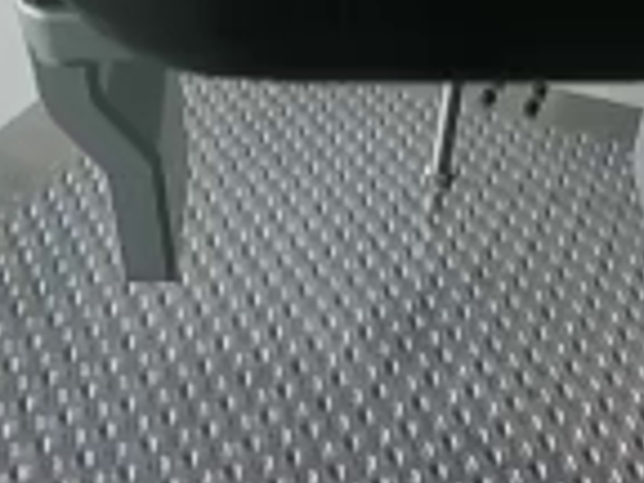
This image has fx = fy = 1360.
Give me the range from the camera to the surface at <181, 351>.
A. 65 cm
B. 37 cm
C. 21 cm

A

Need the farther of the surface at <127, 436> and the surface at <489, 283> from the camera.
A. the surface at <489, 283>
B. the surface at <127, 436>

A

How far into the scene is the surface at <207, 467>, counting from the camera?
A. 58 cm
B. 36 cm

A

